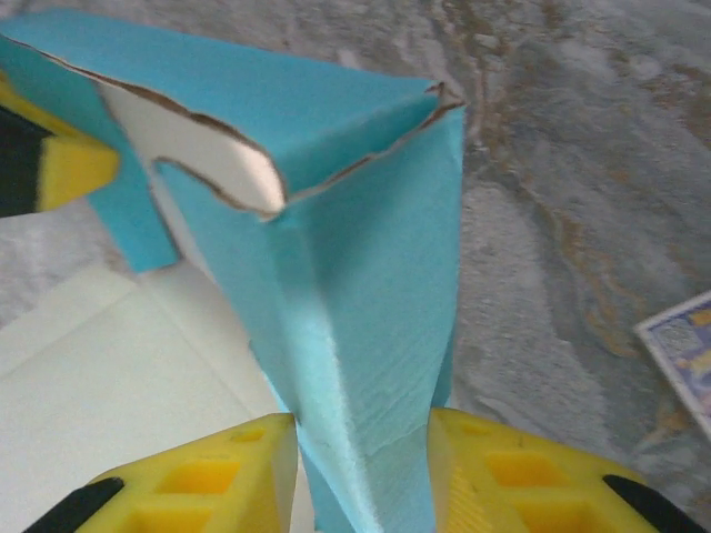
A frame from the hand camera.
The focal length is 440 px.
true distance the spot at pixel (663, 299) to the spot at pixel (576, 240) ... 0.052 meters.
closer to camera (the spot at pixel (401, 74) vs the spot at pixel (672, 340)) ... The spot at pixel (672, 340).
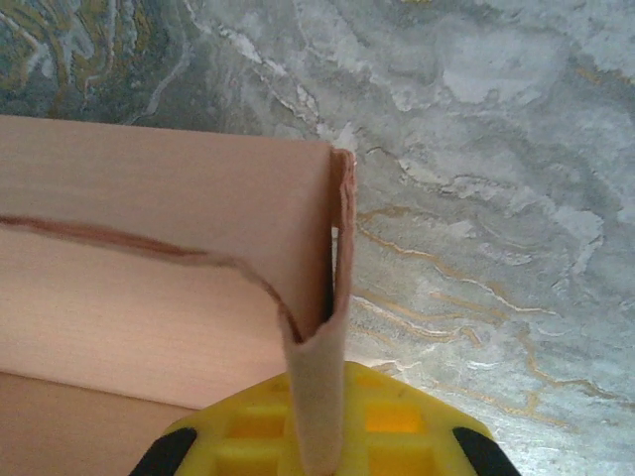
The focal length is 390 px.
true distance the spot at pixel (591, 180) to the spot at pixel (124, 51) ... 0.115 meters.
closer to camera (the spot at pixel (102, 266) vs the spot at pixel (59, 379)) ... The spot at pixel (102, 266).
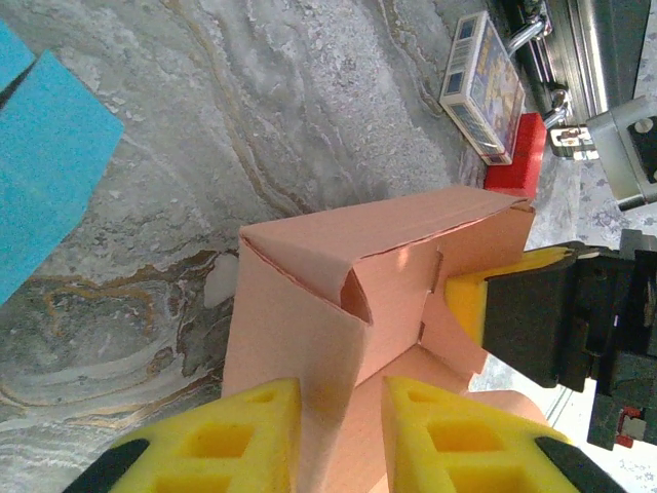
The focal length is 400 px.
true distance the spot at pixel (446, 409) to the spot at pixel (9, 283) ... 0.090 meters.
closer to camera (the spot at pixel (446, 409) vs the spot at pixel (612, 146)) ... The spot at pixel (446, 409).
